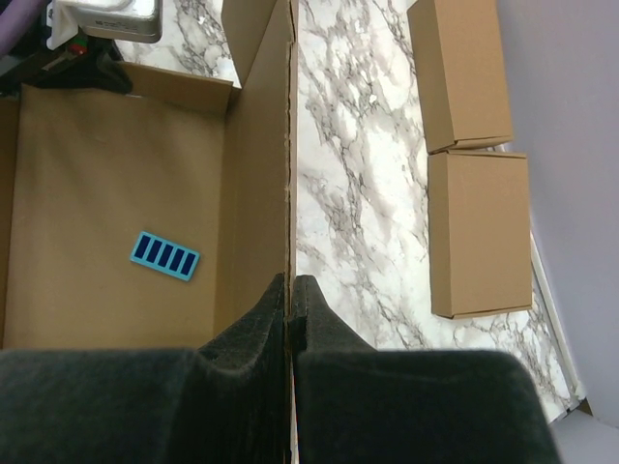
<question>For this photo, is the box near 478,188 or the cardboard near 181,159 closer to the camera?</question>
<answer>The cardboard.</answer>
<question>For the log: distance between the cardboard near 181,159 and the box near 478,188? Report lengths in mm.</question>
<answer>It's about 345 millimetres.</answer>
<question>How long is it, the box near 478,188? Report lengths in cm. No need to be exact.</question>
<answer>Looks like 20 centimetres.</answer>
